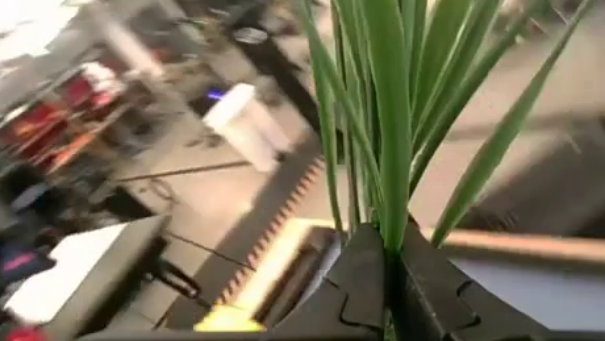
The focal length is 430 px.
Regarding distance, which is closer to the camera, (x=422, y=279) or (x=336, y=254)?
(x=422, y=279)

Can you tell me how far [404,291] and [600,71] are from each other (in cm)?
231.2

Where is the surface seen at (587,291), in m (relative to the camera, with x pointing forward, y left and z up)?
(0.431, -0.313, -0.133)

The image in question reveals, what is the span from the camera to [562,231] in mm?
816

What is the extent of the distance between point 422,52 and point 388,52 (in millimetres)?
26

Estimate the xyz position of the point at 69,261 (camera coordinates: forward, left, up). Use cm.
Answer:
(116.4, 60.7, -23.8)

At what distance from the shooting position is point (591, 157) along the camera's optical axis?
888 millimetres

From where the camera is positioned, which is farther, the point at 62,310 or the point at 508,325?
the point at 62,310

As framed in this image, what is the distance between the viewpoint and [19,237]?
431 mm

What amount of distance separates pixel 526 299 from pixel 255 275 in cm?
52.3

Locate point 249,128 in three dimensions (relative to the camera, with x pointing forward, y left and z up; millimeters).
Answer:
(3280, 395, 320)

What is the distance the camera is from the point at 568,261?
46.9 centimetres

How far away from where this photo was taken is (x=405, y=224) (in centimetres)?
10.0

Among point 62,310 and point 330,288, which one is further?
point 62,310

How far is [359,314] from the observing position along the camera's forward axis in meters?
0.061

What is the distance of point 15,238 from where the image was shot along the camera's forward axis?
0.430m

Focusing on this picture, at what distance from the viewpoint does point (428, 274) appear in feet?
0.240

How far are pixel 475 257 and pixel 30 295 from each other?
3.630 feet

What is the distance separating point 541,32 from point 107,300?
2632 mm

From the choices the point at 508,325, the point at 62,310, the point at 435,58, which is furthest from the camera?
the point at 62,310

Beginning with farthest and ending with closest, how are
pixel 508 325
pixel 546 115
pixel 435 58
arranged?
pixel 546 115, pixel 435 58, pixel 508 325

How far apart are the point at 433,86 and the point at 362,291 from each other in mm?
65

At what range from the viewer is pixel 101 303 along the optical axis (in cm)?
88.2
